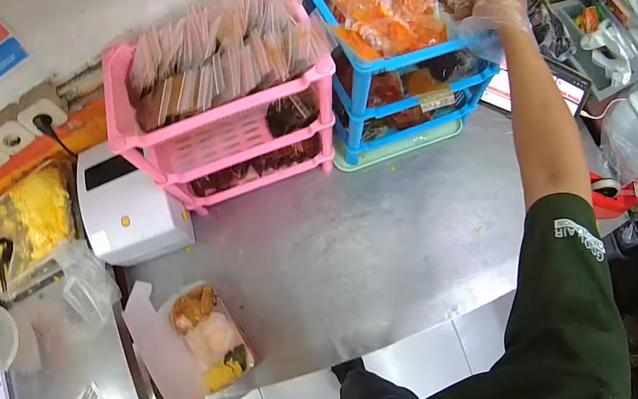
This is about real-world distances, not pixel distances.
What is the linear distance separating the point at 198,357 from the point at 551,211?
0.625 meters

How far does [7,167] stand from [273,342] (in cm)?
75.0

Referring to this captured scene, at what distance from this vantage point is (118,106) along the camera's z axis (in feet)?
1.499

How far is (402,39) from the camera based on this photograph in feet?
1.544

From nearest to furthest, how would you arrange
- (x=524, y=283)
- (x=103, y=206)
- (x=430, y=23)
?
(x=524, y=283)
(x=430, y=23)
(x=103, y=206)

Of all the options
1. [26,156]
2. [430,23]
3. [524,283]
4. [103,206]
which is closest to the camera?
[524,283]

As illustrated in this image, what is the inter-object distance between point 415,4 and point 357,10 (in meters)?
0.126

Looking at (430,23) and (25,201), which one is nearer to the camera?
(430,23)

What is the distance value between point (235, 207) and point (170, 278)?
199mm

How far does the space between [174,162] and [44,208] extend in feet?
1.030

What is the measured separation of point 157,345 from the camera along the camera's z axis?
548 millimetres

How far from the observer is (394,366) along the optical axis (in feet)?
7.487

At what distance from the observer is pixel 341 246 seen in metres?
0.721

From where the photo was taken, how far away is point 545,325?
21.8 cm

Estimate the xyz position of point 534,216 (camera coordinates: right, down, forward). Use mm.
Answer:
(199, 14, 300)

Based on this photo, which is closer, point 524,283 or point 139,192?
point 524,283

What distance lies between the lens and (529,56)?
0.361 meters

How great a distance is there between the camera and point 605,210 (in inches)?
26.13

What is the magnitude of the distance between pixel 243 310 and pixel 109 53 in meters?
0.515

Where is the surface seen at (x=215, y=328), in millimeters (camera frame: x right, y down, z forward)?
(-184, 232, 623)

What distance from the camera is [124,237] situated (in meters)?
0.583

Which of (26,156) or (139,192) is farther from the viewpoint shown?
(26,156)

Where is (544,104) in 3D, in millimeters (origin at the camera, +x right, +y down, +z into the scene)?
(232, -98, 321)
